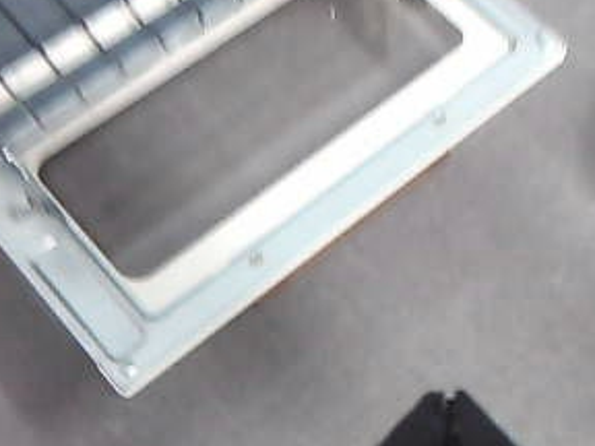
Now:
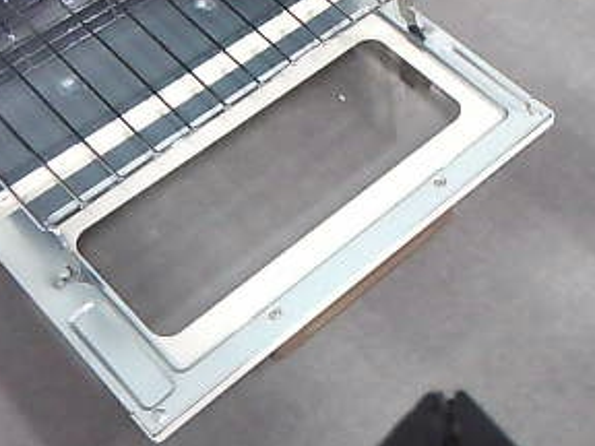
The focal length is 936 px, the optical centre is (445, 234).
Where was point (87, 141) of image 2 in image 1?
[44, 50]
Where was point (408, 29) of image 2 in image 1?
out of view
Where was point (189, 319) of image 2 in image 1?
[162, 261]
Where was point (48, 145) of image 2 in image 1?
[0, 53]
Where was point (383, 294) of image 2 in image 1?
[372, 237]
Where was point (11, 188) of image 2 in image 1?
out of view
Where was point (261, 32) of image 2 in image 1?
out of view
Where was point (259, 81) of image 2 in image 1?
out of view
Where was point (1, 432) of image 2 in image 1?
out of view
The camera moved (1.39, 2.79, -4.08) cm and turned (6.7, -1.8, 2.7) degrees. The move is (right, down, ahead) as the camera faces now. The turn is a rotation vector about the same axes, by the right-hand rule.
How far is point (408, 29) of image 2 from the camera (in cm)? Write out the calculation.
In image 1: out of view, so can't triangulate
Estimated depth ≈ 60.4 cm
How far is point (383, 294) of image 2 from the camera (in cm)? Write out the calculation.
In image 1: (372, 237)
Lens distortion: small
Without the rotation = (372, 237) rotated by (-6.7, 1.8, -2.7) degrees = (404, 350)
Shift in y = 350 − 294 = 56 px
Pixels from centre = 350 − 234 = 116 px
Depth = (focal length × move down − pixels from centre × move ahead) / shift = (936 × 2.79 − 116 × (-4.08)) / 56 = (2611.44 − (-473.28)) / 56 = 3084.72 / 56 = 55.1 cm
